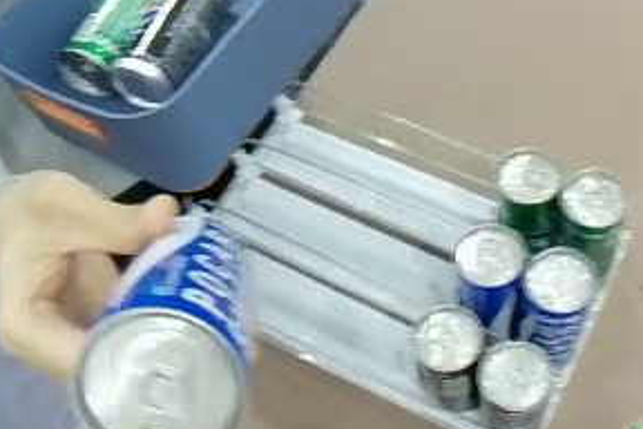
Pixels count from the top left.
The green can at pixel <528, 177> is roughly 4.3 centimeters across.
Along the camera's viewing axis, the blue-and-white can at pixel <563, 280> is 57.1 centimeters out.
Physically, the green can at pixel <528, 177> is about 8.2 centimeters in length.
